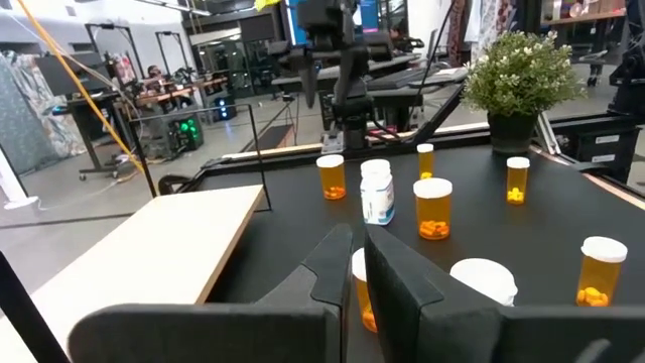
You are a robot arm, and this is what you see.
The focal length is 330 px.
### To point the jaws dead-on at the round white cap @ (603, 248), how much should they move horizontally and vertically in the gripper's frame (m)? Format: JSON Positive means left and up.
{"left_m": -0.210, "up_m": -0.080}

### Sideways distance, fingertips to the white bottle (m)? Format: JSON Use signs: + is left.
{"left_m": -0.058}

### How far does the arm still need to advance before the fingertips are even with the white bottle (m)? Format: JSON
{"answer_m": 0.314}

